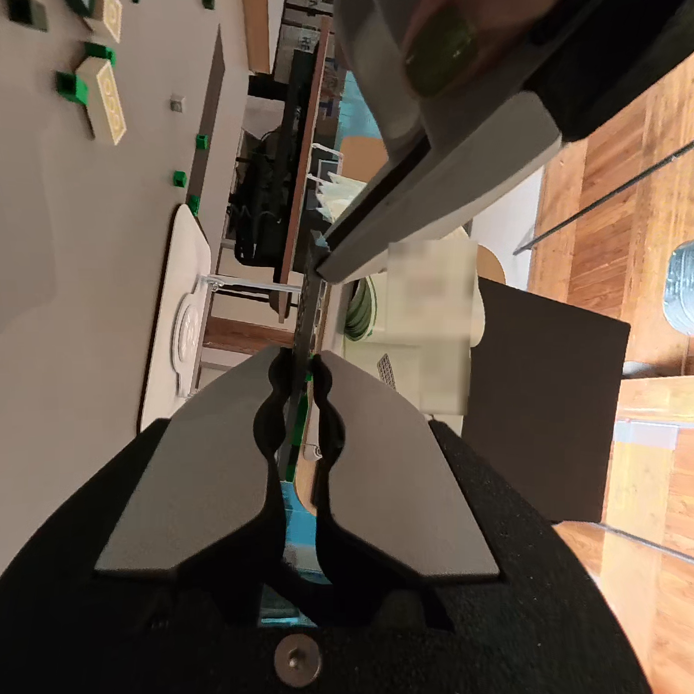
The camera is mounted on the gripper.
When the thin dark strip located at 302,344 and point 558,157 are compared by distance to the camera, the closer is the thin dark strip located at 302,344.
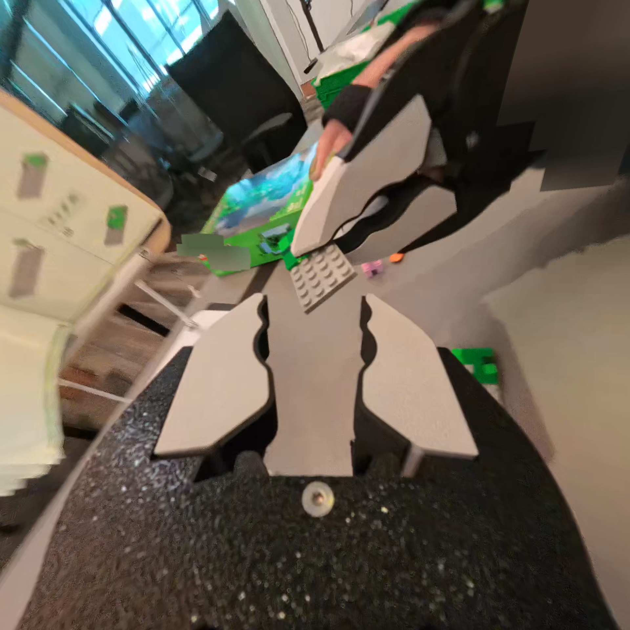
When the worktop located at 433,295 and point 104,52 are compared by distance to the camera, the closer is the worktop located at 433,295.
